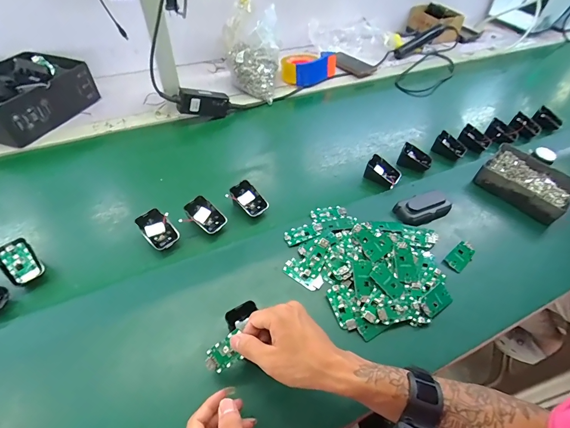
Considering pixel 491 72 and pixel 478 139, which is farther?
pixel 491 72

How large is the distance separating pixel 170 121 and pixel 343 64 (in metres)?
0.576

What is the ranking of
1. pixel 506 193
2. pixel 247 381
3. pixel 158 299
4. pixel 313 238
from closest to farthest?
pixel 247 381 → pixel 158 299 → pixel 313 238 → pixel 506 193

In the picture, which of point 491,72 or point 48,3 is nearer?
point 48,3

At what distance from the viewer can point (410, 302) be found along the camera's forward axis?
47.1cm

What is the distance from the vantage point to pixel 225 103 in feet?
2.493

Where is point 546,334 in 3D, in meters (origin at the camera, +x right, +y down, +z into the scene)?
(0.715, 0.329, 0.878)

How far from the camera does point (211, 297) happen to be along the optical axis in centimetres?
48.1

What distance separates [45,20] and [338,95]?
78.4cm

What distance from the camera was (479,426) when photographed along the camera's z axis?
31.6 cm

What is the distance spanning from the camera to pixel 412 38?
1.174 m

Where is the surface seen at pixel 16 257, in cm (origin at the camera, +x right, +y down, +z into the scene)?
(-39.3, 6.4, 47.1)

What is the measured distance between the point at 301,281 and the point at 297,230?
0.092 metres

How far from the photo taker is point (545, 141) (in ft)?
2.709

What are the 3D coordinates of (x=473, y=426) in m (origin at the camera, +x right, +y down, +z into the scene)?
(0.186, 0.210, 0.316)

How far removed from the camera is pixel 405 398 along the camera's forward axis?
32.4 centimetres

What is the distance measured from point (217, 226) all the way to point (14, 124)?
18.79 inches

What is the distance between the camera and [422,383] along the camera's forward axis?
1.091 ft

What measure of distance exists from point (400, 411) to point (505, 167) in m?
0.578

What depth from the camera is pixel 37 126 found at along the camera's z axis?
68.4cm

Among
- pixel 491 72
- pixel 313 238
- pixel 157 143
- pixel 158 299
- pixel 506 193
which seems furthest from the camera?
pixel 491 72

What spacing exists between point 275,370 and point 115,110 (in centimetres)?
75.8
